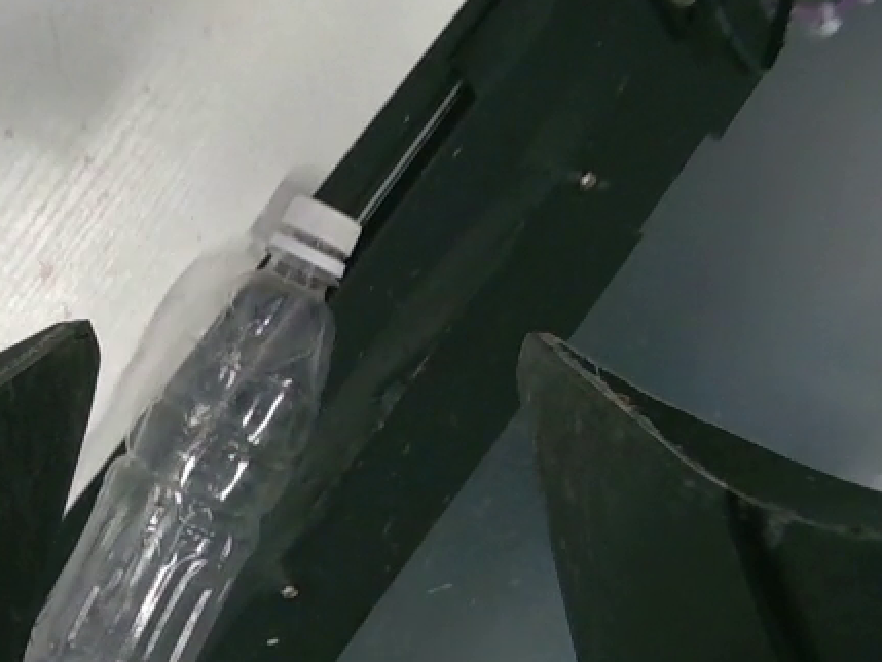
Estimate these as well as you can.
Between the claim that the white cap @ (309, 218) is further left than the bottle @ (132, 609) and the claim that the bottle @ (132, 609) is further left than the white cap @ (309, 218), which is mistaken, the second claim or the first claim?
The first claim.

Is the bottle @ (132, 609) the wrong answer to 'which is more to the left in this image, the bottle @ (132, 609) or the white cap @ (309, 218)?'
No.

